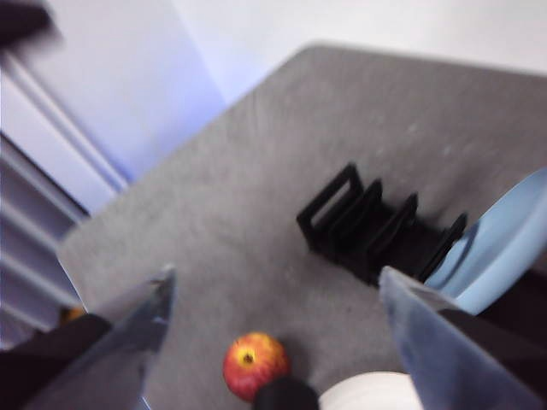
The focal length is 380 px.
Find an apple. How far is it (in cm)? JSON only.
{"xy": [255, 359], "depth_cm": 41.8}
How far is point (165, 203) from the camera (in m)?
0.749
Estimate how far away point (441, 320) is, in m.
0.095
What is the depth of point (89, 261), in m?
0.708
